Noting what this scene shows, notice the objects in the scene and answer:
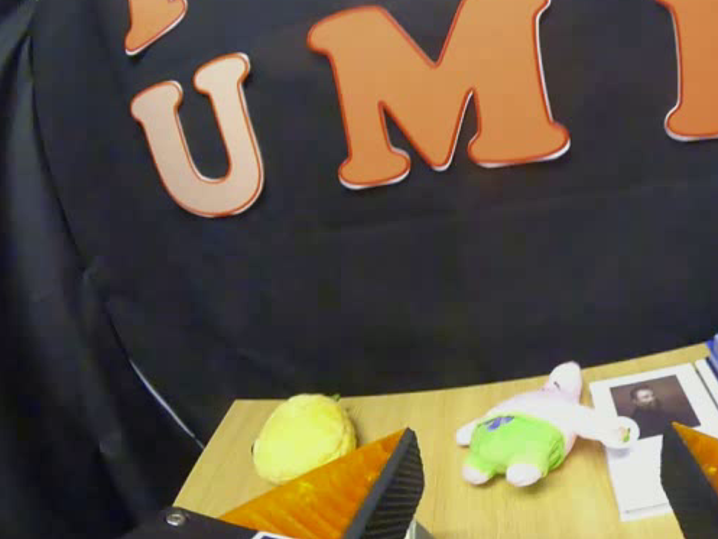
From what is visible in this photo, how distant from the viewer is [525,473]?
1.470ft

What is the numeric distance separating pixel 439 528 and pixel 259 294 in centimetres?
58.1

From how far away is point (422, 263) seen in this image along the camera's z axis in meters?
0.780

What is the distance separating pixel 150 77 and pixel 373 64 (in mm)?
481

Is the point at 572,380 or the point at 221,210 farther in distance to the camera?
the point at 221,210

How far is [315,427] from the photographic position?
2.088ft

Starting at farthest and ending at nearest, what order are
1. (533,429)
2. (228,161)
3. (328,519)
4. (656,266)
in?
1. (228,161)
2. (656,266)
3. (533,429)
4. (328,519)

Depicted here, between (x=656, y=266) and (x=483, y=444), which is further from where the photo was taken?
(x=656, y=266)

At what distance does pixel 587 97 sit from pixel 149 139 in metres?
0.813

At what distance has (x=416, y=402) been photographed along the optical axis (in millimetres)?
770

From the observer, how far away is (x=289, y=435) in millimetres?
630

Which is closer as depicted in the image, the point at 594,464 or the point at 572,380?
the point at 594,464

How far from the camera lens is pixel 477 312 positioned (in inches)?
31.02

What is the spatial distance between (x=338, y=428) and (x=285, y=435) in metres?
0.079

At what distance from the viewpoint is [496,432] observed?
19.81 inches

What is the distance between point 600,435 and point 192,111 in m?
0.870

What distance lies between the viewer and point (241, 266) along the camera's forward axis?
0.904 metres

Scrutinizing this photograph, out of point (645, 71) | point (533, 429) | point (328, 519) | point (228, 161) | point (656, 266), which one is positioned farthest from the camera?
point (228, 161)

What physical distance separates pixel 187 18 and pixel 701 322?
1165 mm

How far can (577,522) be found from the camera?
43.6 cm

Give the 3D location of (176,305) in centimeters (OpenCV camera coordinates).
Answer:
(-41.7, 9.4, 100.8)

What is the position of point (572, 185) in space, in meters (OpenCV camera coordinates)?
(0.317, -0.147, 0.651)

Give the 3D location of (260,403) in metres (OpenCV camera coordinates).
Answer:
(-0.216, 0.301, 0.914)
